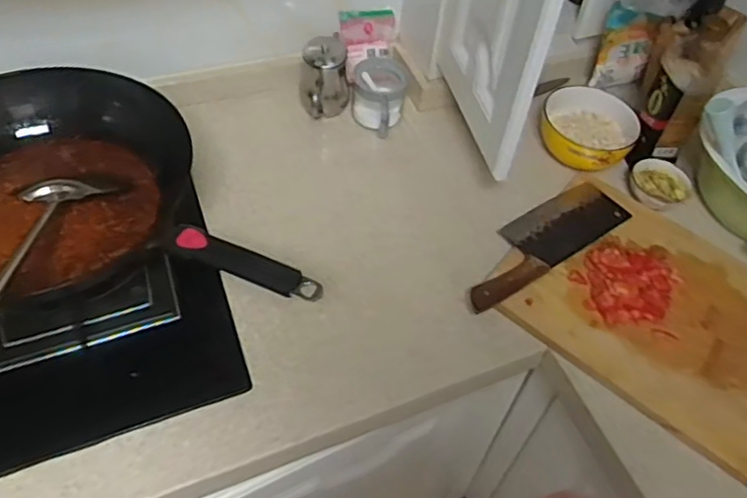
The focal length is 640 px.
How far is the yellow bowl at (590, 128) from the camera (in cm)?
106.9
